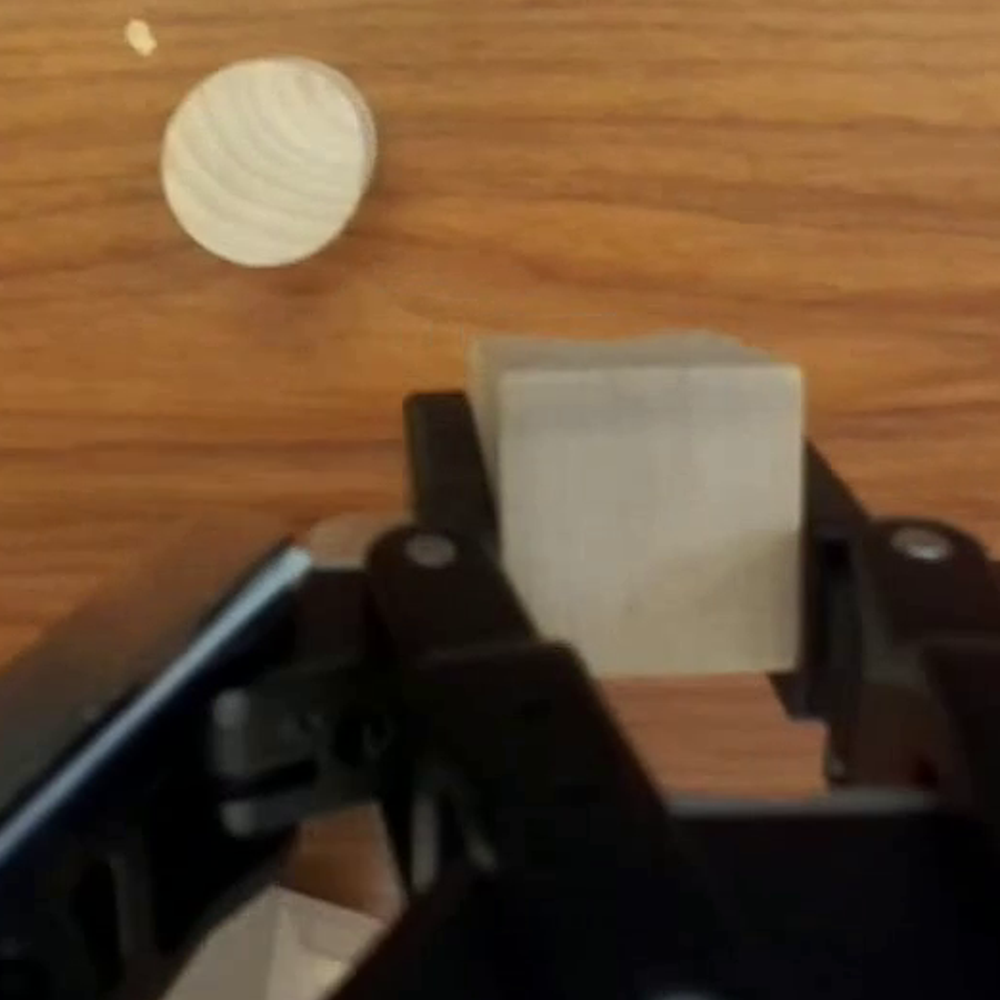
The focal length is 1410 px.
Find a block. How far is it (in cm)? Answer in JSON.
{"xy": [652, 516], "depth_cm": 14.5}
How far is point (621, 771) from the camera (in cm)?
9.0
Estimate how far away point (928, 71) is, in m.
0.225
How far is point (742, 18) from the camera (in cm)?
22.6
